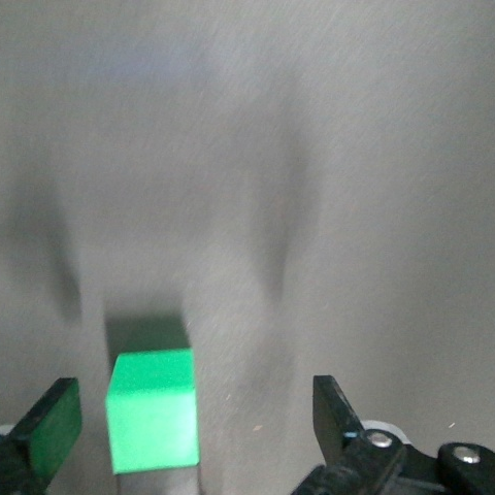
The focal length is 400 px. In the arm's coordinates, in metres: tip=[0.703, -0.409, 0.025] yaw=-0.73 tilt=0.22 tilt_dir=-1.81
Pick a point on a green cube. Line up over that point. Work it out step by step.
Green cube: at (153, 423)
Going straight down, the gripper lands at: (197, 403)
Gap right in the image ≈ -0.018 m
Gap up in the image ≈ -0.004 m
Image right, in the arm's axes = (cos(yaw), sin(yaw)) = (cos(-0.73), sin(-0.73)) = (0.745, -0.667)
Image up, in the arm's axes = (-sin(yaw), cos(yaw)) = (0.667, 0.745)
Move = gap right * image right + gap up * image up = -0.018 * (0.745, -0.667) + (-0.004) * (0.667, 0.745) = (-0.016, 0.009) m
Target = tip + move = (0.703, -0.409) + (-0.016, 0.009) = (0.687, -0.400) m
Distance to move = sqrt((-0.016)^2 + 0.009^2) = 0.018 m
Already lined up (within 0.02 m)? 0.018 < 0.02, so yes
